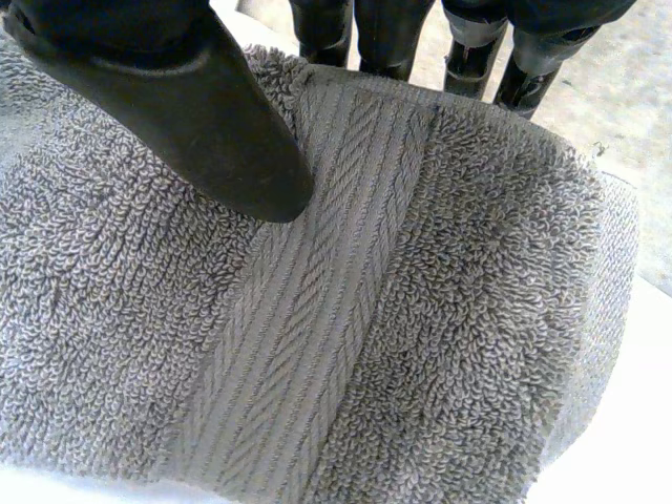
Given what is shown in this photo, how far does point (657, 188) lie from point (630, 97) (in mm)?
127

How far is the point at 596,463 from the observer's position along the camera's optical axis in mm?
308

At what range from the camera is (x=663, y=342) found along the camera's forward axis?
0.449 m

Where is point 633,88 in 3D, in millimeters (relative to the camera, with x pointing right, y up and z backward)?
(396, 210, -539)

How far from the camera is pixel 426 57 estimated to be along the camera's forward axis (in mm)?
701

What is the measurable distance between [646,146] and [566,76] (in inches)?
5.64

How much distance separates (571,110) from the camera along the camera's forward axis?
58.8cm

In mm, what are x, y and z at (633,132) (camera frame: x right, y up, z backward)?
(404, 155, -549)

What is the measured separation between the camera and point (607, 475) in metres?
0.304

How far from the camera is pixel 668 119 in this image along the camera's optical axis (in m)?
0.524

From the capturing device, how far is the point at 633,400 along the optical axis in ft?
1.171

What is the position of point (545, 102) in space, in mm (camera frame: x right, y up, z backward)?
(314, 216, -606)

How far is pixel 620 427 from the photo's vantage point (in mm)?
332

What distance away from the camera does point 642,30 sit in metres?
0.521
